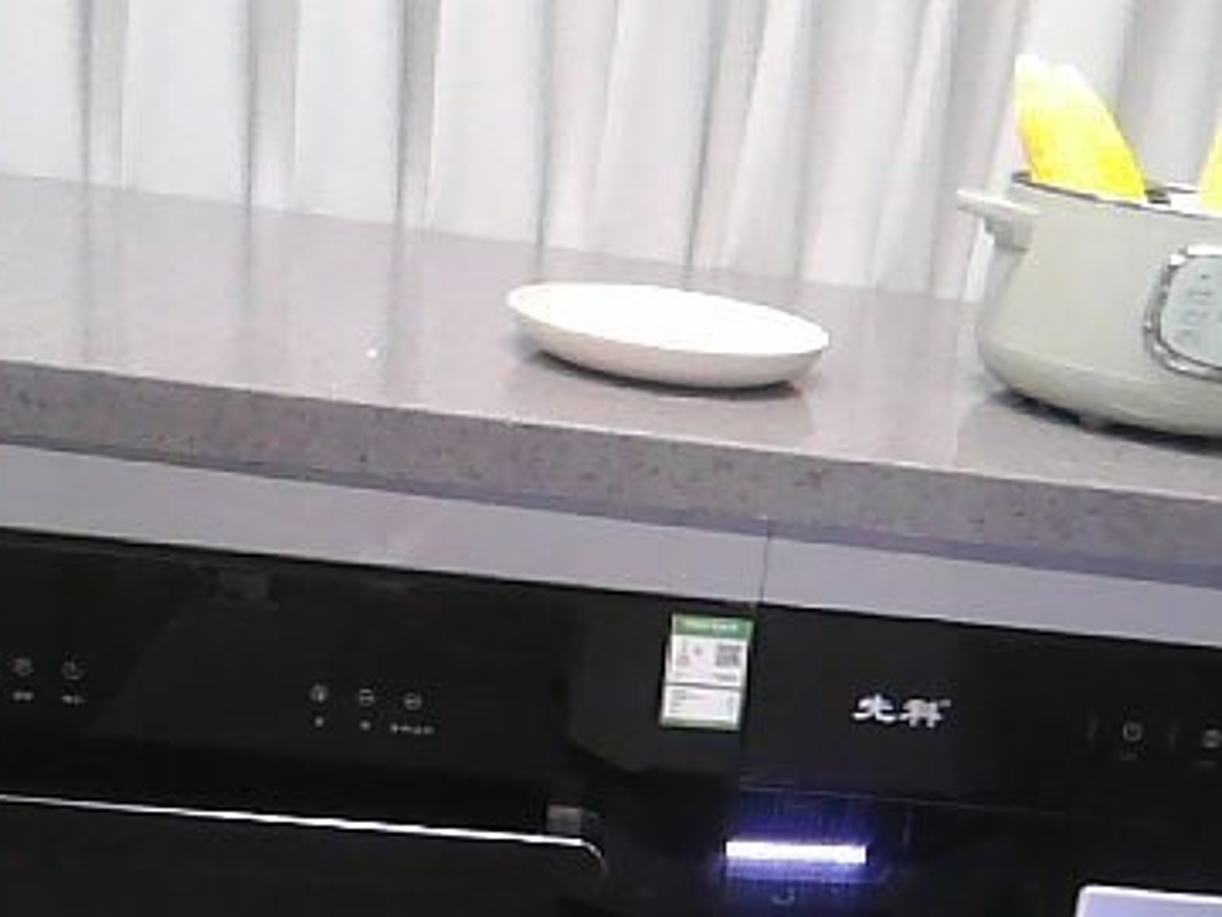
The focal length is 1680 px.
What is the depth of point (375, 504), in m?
0.883
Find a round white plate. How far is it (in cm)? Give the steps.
Pixel: (622, 348)
Endpoints: (515, 309), (813, 359)
Size in pixels = √((813 − 515)² + (359 − 309)²) = 302 px
Physical size ≈ 17.6 cm
Depth = focal length × physical size / size in pixels = 1680 × 17.6 / 302 = 97.9 cm
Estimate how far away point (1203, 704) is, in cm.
96.5
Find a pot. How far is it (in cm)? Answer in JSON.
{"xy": [1165, 314], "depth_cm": 96.9}
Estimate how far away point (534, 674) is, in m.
0.924
